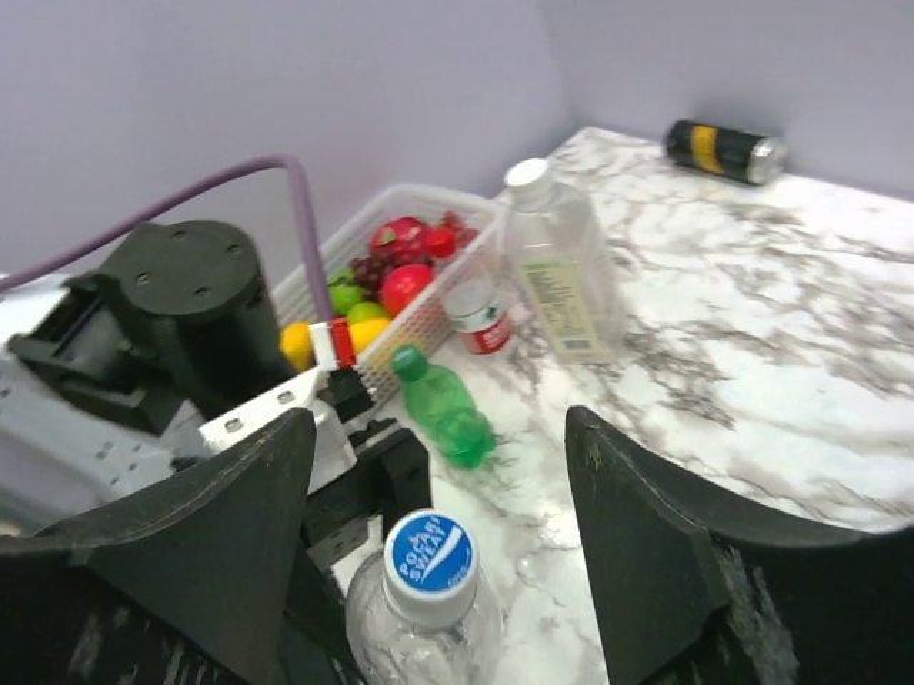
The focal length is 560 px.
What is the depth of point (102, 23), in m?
0.60
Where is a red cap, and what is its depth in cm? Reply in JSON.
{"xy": [439, 241], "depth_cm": 57.0}
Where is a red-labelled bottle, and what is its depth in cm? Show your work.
Location: (471, 300)
Opposite edges: (441, 299), (493, 279)
Apparent size = √((493 − 441)² + (299 − 279)²) = 56 px
Actual size ≈ 6.1 cm
Depth = focal length × actual size ÷ apparent size = 560 × 6.1 ÷ 56 = 61.0 cm
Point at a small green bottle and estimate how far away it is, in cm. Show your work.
Location: (436, 396)
Opposite edges: (417, 424), (465, 386)
Apparent size = √((465 − 417)² + (424 − 386)²) = 61 px
Actual size ≈ 5.8 cm
Depth = focal length × actual size ÷ apparent size = 560 × 5.8 ÷ 61 = 53.2 cm
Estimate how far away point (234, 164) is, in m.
0.73
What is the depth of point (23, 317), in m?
0.31
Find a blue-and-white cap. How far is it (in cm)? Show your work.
Location: (430, 550)
Opposite edges: (431, 510), (431, 628)
Apparent size = 628 − 510 = 118 px
Actual size ≈ 3.7 cm
Depth = focal length × actual size ÷ apparent size = 560 × 3.7 ÷ 118 = 17.6 cm
